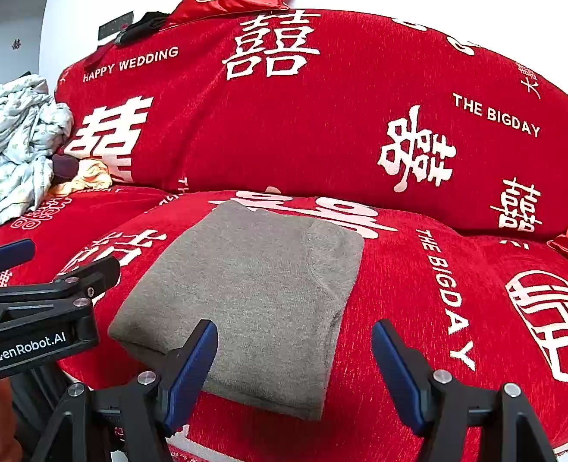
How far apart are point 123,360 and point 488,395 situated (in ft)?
1.013

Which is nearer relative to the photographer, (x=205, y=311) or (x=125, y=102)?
(x=205, y=311)

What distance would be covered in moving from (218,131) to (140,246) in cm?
37.0

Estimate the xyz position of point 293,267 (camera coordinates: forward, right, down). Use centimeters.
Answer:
(26.3, 0.9, 3.6)

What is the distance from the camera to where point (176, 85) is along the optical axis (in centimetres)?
63.8

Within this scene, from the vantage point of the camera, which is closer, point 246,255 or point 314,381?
point 314,381

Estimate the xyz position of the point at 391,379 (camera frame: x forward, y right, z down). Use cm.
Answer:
(8.5, 4.2, 5.7)

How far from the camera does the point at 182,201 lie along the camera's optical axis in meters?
0.605

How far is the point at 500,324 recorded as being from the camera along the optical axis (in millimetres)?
240

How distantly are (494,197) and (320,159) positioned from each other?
45.8cm

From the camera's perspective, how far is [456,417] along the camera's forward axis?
0.161 ft

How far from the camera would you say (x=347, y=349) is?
227mm

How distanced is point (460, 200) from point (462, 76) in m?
0.338

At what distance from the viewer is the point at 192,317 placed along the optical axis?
8.02 inches

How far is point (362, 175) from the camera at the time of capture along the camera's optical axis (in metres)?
0.573

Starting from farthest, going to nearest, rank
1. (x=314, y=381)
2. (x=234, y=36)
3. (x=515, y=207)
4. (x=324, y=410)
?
(x=234, y=36), (x=515, y=207), (x=324, y=410), (x=314, y=381)

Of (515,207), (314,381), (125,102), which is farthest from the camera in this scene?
(125,102)

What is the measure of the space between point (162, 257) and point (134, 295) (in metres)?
0.054

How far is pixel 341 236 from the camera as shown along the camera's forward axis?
0.323 m

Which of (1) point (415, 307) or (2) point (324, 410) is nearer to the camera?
(2) point (324, 410)

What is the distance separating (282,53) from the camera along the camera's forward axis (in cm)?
55.1

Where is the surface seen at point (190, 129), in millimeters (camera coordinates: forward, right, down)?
(628, -243, -267)

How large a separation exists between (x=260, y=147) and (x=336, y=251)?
1.288ft
